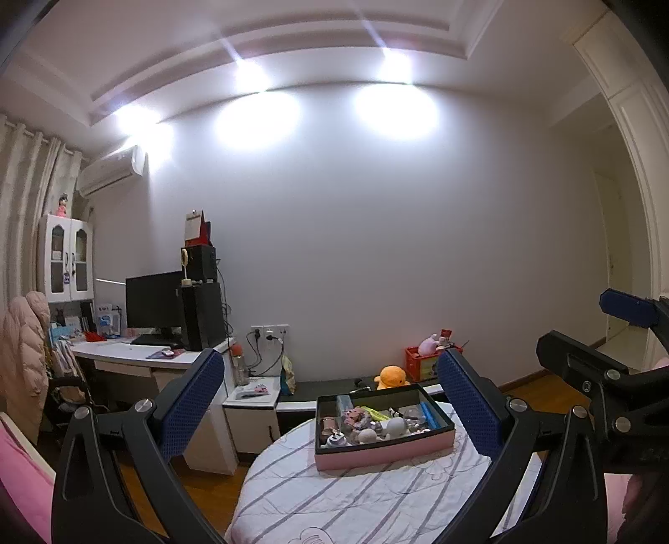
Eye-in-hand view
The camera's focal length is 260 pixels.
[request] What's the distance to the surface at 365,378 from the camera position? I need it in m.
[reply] approximately 1.538 m
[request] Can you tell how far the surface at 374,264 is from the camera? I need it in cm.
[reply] approximately 159.4 cm
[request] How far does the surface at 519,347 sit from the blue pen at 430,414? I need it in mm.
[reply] approximately 1719 mm
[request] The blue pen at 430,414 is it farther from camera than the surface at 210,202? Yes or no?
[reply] no
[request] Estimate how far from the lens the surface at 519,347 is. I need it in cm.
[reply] approximately 159.5 cm
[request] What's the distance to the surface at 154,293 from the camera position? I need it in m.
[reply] approximately 1.413 m
